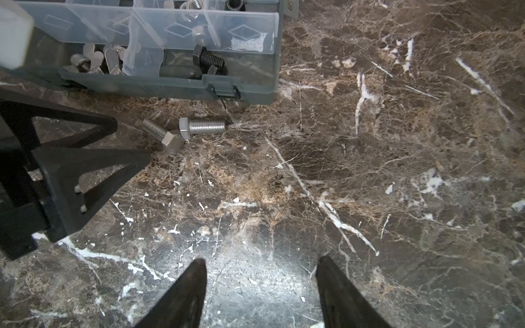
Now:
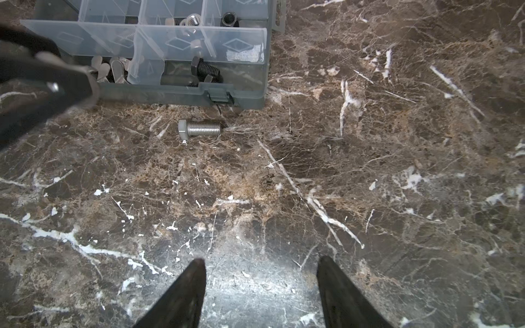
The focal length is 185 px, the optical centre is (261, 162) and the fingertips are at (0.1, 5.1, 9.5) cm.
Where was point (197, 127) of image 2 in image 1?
[200, 125]
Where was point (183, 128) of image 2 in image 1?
[184, 126]
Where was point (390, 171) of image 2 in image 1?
[409, 174]
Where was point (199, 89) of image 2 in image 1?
[203, 82]
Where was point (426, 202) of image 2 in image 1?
[447, 207]
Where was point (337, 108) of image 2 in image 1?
[353, 104]
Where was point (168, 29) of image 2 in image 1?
[166, 12]
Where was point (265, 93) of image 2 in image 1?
[275, 87]
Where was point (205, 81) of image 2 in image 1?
[208, 72]
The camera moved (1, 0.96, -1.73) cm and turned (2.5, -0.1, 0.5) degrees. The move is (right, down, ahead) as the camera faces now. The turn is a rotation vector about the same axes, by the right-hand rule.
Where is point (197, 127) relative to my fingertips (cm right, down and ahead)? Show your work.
In image 1: (200, 125)
Lens distortion: small
Without the rotation = (200, 125) rotated by (-2.5, 0.1, -0.5) degrees = (201, 134)
Parallax in y = 134 - 127 = 7 px, too small to triangulate
Depth ≈ 22.9 cm
Right of the camera ≈ -7.9 cm
Down from the camera ≈ -4.1 cm
Offset = (right, down, depth) - fingertips = (-7.9, -4.1, 22.9) - (0.1, 5.1, 9.5) = (-8.0, -9.2, 13.4) cm
Is that point where the fingertips would close? no
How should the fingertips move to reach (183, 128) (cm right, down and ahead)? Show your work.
In image 1: (184, 126)
Lens distortion: small
Without the rotation = (184, 126) rotated by (-2.5, 0.1, -0.5) degrees = (185, 135)
Parallax in y = 135 - 128 = 7 px, too small to triangulate
Depth ≈ 22.2 cm
Right of the camera ≈ -9.4 cm
Down from the camera ≈ -3.9 cm
Offset = (right, down, depth) - fingertips = (-9.4, -3.9, 22.2) - (0.1, 5.1, 9.5) = (-9.5, -9.0, 12.7) cm
Is that point where the fingertips would close? no
